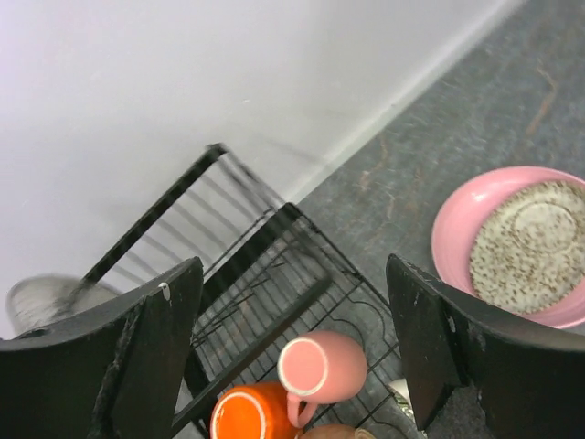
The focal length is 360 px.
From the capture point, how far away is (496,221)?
1.466 ft

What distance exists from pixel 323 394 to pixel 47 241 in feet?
1.262

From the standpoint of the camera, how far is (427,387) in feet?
0.339

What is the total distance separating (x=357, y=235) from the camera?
1.774ft

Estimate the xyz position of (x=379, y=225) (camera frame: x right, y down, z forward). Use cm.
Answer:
(12.1, 0.7, 53.0)

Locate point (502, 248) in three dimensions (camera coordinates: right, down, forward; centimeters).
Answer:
(25.1, 3.4, 43.7)

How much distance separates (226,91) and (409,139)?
0.291 m

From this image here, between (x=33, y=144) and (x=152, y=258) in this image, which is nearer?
(x=33, y=144)

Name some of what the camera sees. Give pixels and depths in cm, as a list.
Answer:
- orange mug (250,416): 40.0 cm
- pink mug (323,367): 36.4 cm

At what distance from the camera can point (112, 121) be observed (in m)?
0.393

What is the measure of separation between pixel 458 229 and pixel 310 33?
31.4 centimetres

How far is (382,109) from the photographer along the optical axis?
0.599 meters

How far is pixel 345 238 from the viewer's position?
0.548 m

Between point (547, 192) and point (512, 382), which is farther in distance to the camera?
point (547, 192)

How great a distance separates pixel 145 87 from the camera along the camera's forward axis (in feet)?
1.270

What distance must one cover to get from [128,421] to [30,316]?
0.251m

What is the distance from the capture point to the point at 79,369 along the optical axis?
6.7 centimetres

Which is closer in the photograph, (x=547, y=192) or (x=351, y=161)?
(x=547, y=192)
